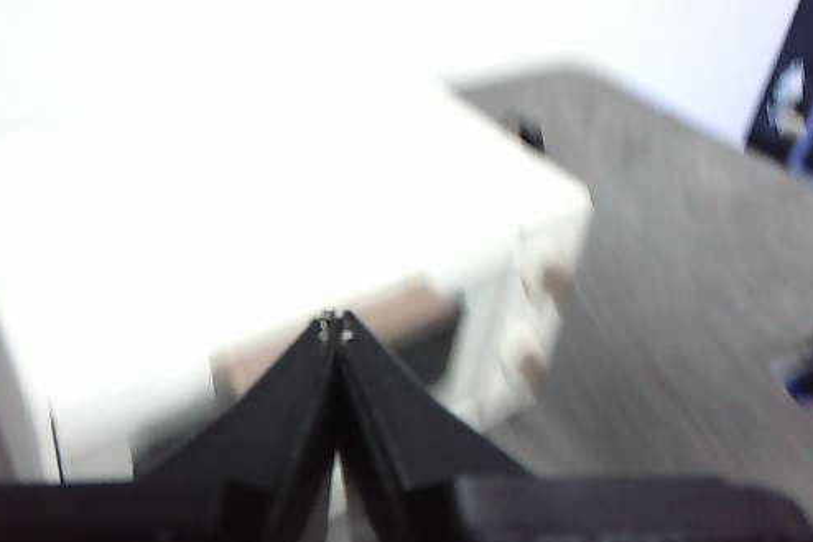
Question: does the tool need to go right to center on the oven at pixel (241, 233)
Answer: No.

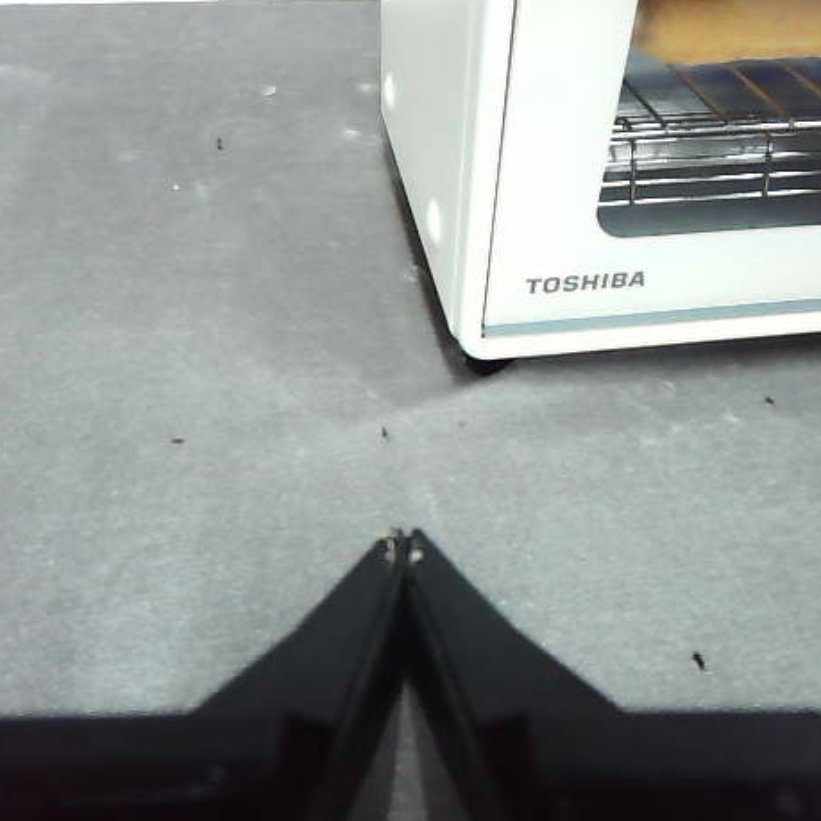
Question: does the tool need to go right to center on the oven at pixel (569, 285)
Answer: Yes.

